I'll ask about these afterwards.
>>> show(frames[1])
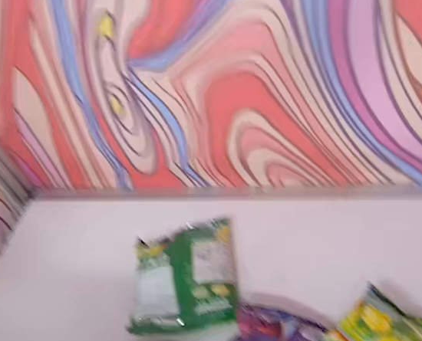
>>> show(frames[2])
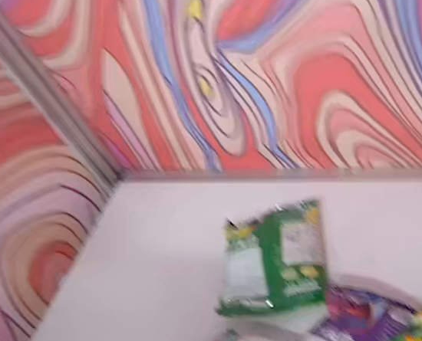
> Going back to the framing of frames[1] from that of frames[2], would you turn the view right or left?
right
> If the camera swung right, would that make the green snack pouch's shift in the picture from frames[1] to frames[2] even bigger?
no
